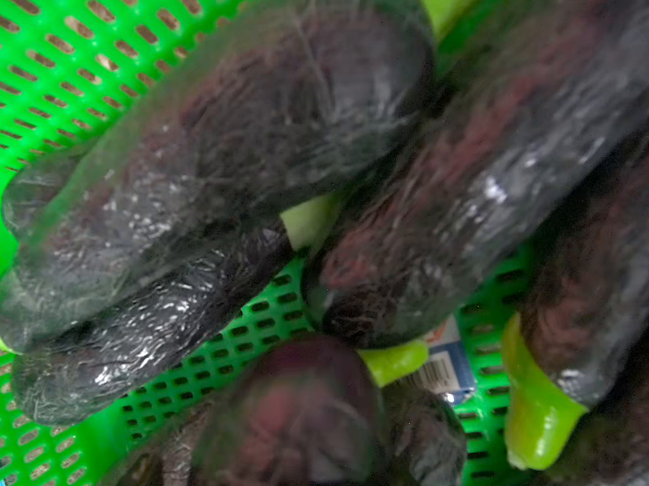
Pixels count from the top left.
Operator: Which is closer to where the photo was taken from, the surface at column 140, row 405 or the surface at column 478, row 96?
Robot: the surface at column 478, row 96
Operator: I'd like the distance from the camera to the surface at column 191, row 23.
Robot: about 93 mm
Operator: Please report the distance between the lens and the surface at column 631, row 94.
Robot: about 78 mm
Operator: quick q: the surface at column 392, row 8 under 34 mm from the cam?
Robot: no
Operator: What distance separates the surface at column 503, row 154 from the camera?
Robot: about 80 mm
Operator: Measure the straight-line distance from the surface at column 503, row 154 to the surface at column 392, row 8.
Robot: about 34 mm
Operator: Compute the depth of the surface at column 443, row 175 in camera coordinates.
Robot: about 82 mm
